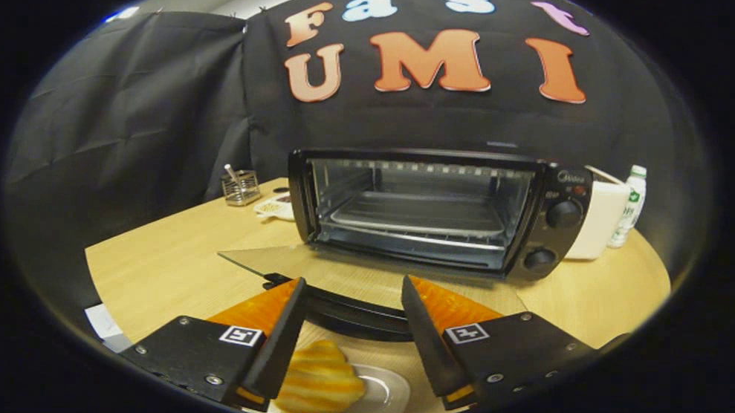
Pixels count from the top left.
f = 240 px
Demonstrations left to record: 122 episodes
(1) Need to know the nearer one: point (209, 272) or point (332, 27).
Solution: Point (209, 272)
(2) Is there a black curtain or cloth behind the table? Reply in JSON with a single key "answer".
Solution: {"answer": "yes"}
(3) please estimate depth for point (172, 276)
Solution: 28.2 centimetres
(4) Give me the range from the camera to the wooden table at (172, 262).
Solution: 32.2 centimetres
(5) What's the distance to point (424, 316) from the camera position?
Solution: 10.1 centimetres
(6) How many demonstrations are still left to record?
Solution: There are 122 episodes left to record.
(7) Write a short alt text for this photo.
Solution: A fisheye view of a two-fingered gripper in front of an open toaster oven on a wooden table.
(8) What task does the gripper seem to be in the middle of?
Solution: It seems to be working with a toaster oven, perhaps to put food in it or to handle its door.
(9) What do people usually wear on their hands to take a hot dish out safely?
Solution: Oven mitts
